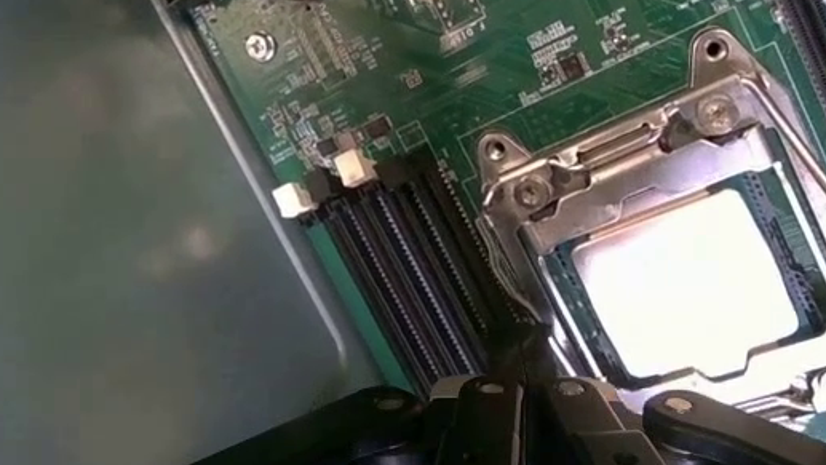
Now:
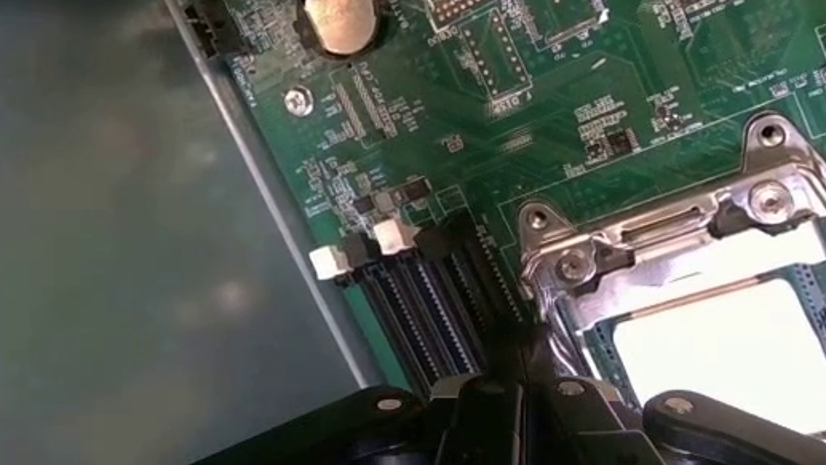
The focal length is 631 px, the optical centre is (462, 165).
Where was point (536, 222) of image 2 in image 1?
[495, 154]
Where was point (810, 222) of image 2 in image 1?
[755, 131]
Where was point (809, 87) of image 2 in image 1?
[748, 0]
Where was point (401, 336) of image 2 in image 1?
[369, 276]
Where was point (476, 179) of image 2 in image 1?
[436, 113]
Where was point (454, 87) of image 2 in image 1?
[410, 22]
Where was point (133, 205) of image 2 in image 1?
[93, 137]
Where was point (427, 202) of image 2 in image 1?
[388, 139]
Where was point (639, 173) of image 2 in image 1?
[592, 96]
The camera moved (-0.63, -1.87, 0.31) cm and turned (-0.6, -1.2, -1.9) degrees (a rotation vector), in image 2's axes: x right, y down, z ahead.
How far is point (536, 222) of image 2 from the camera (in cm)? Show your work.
Same point in image 1: (495, 154)
Lens distortion: small
Without the rotation = (495, 154) rotated by (0.6, 1.2, 1.9) degrees = (509, 149)
Disparity in y = 149 - 222 = -73 px
Pixels from centre = 149 - 165 = -16 px
Depth = (focal length · move down - pixels from centre · move ahead) / disparity = (631 · (-1.87) - (-16) · 0.31) / (-73) = (-1179.97 - (-4.96)) / (-73) = -1175.01 / (-73) = 16.1 cm
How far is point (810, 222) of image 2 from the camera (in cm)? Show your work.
Same point in image 1: (755, 131)
Lens distortion: small
Without the rotation = (755, 131) rotated by (0.6, 1.2, 1.9) degrees = (772, 134)
Disparity in y = 134 - 222 = -88 px
Pixels from centre = 134 - 165 = -31 px
Depth = (focal length · move down - pixels from centre · move ahead) / disparity = (631 · (-1.87) - (-31) · 0.31) / (-88) = (-1179.97 - (-9.61)) / (-88) = -1170.36 / (-88) = 13.3 cm
